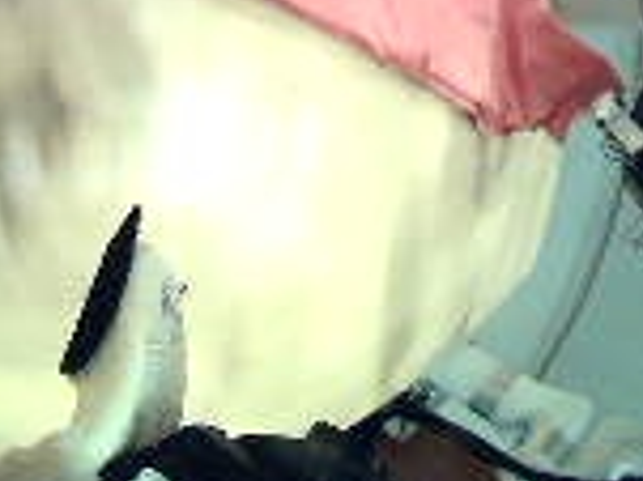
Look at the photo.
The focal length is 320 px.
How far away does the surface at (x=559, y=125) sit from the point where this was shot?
around 29 cm
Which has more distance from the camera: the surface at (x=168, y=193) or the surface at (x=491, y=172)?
the surface at (x=491, y=172)
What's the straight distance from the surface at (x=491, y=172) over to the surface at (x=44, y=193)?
around 42 cm
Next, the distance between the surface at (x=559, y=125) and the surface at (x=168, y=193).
around 36 cm
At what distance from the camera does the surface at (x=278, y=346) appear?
around 26 cm
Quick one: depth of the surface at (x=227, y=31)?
around 12 cm
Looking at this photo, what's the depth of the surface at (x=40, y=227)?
around 12 cm
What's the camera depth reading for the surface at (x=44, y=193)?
around 11 cm
